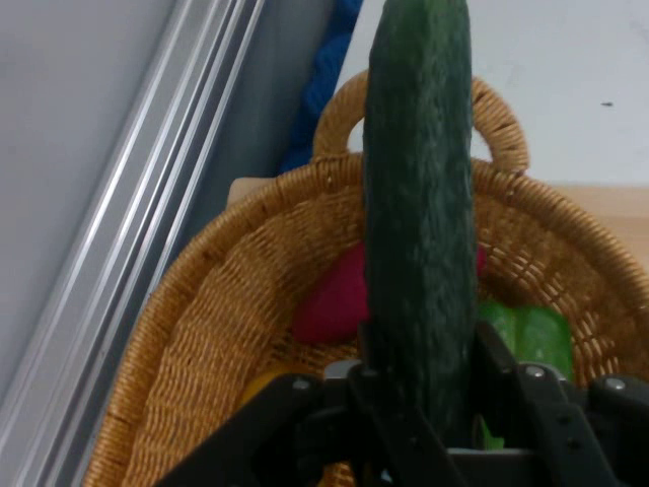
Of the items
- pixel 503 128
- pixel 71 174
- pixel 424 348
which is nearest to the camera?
pixel 424 348

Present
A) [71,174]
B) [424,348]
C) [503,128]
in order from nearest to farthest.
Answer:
[424,348] → [503,128] → [71,174]

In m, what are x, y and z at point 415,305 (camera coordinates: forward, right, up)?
(0.148, 0.022, -0.015)

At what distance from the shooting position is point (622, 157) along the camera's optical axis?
13.99 inches

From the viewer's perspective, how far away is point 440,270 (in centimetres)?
14.8

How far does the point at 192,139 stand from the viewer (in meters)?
0.43

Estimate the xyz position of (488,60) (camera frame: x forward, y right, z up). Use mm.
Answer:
(403, 106, 119)

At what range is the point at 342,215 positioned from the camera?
1.143 ft

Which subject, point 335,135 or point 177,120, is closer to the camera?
point 335,135

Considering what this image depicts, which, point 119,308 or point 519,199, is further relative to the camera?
point 119,308

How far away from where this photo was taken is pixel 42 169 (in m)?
0.35

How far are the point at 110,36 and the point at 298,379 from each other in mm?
328

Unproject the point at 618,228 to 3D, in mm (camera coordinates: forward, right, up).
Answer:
(332, 157, 7)

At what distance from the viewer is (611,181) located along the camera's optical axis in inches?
13.81

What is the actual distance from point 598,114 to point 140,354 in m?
0.29

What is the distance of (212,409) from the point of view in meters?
0.34

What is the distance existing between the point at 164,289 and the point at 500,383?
0.718 feet

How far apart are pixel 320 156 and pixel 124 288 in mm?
153

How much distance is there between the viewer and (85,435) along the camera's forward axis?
1.201 ft

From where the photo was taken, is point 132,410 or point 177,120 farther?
point 177,120

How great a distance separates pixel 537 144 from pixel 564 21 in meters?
0.09

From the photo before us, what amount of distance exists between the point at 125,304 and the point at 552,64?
0.31m

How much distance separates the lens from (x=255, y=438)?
0.11m
